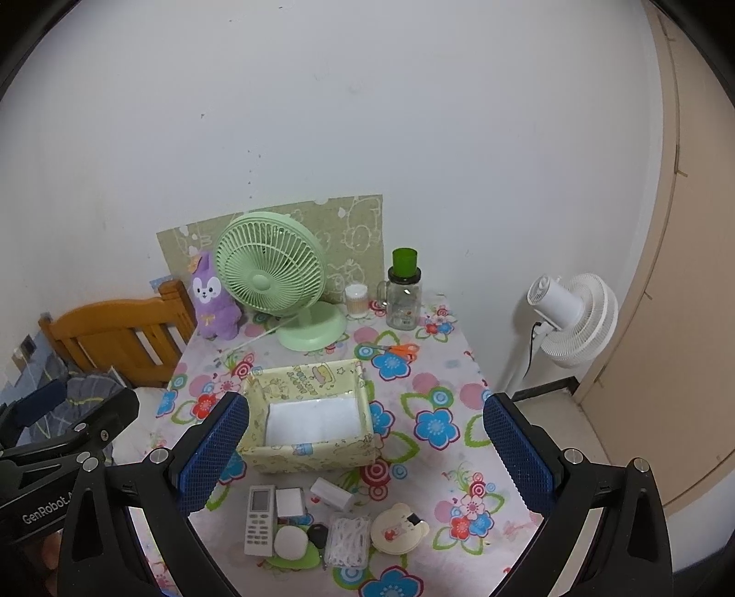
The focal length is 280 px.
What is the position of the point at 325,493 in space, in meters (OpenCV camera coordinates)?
(-0.057, 0.251, 0.336)

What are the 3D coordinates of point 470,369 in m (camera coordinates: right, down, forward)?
(0.219, 0.114, 0.554)

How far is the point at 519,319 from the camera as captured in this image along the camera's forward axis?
88.8 centimetres

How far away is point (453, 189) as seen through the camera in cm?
61.2

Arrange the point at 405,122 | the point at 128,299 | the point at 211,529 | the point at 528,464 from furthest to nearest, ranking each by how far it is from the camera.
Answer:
the point at 128,299
the point at 405,122
the point at 211,529
the point at 528,464

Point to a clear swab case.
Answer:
(347, 540)

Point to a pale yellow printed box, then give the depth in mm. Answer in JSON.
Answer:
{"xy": [307, 373], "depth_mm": 469}

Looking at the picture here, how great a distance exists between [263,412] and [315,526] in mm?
223

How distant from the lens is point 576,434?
1.044 meters

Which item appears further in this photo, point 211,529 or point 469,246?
point 469,246

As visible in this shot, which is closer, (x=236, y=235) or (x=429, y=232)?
(x=236, y=235)

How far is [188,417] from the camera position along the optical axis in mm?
482

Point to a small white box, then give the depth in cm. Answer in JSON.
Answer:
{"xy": [333, 494], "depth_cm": 33.5}

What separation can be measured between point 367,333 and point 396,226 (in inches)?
10.52

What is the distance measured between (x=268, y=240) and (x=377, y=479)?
0.418m

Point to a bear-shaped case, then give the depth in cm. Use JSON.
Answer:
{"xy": [400, 526], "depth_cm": 31.7}

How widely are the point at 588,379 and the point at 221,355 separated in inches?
61.89

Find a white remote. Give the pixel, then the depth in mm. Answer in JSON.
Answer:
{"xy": [260, 515], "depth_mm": 318}

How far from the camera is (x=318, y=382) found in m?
0.482

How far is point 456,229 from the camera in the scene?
67.7 centimetres

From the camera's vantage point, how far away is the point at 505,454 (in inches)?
3.33

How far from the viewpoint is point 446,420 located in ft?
1.525
